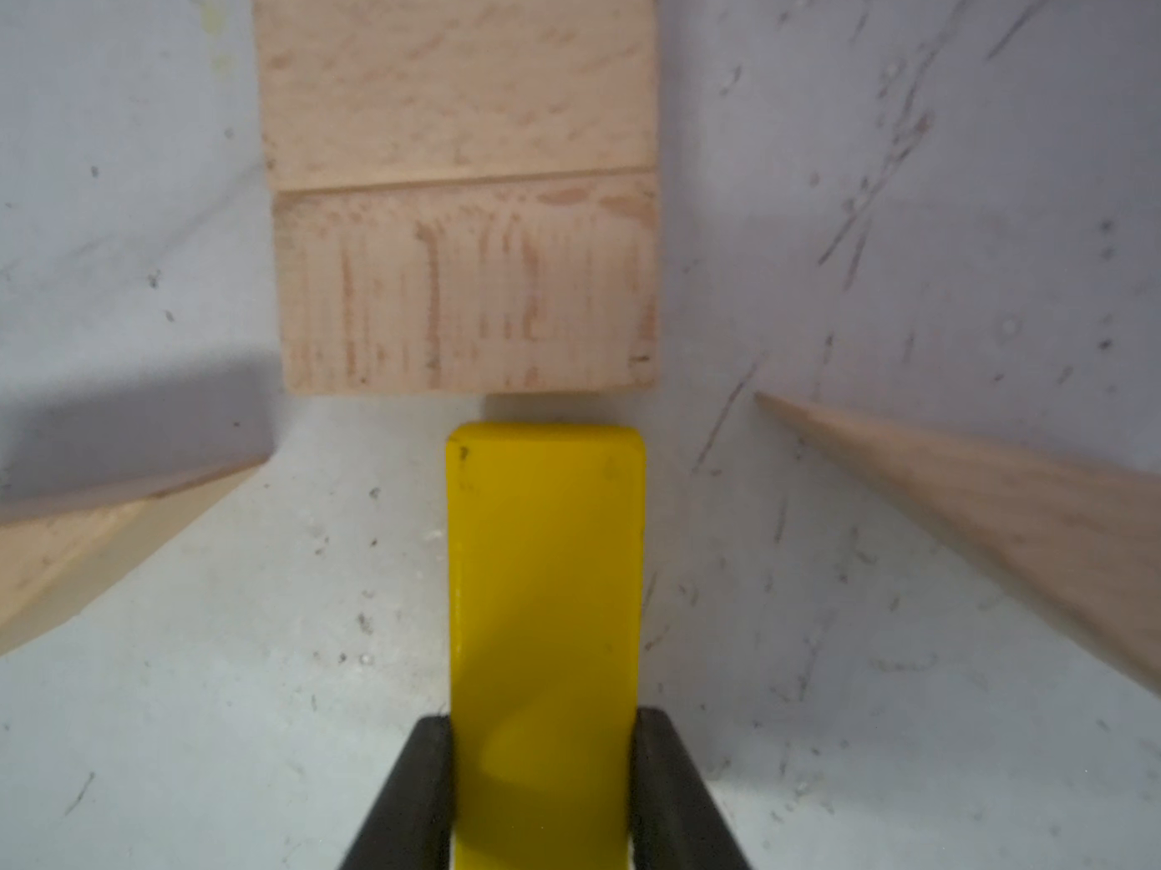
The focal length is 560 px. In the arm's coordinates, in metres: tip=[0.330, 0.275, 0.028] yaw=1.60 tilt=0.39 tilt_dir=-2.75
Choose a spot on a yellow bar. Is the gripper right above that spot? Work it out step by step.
Yellow bar: at (543, 486)
Spot straight below the gripper: (540, 747)
Gap right in the picture ≈ 0.001 m
Gap up in the picture ≈ 0.043 m
Picture right, in the arm's axes = (cos(yaw), sin(yaw)) = (cos(1.60), sin(1.60)) = (-0.029, 1.000)
Picture up, in the arm's axes = (-sin(yaw), cos(yaw)) = (-1.000, -0.029)
Move = gap right · picture right + gap up · picture up = 0.001 · (-0.029, 1.000) + 0.043 · (-1.000, -0.029) = (-0.043, 0.000) m
Target = tip + move = (0.330, 0.275) + (-0.043, 0.000) = (0.287, 0.275) m
Length of the move = √((-0.043)² + 0.000²) = 0.043 m
Lined up (within 0.02 m)? 0.043 ≥ 0.02, so no
